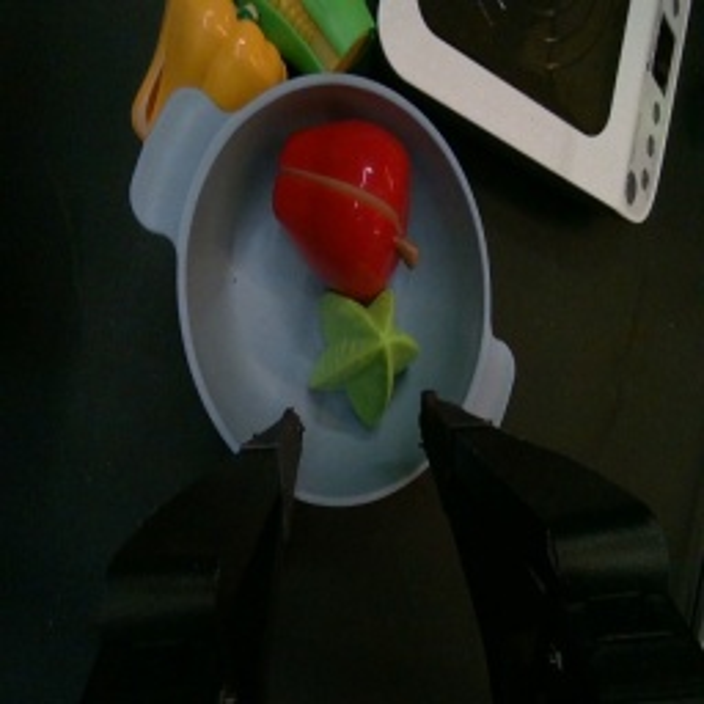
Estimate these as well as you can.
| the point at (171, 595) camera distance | 6.9 cm. |
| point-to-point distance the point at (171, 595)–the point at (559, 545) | 6.4 cm. |
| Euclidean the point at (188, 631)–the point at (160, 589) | 0.7 cm. |
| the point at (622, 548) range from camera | 7.2 cm. |
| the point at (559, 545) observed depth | 7.2 cm. |
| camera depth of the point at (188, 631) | 6.9 cm. |
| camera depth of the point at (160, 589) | 6.9 cm. |
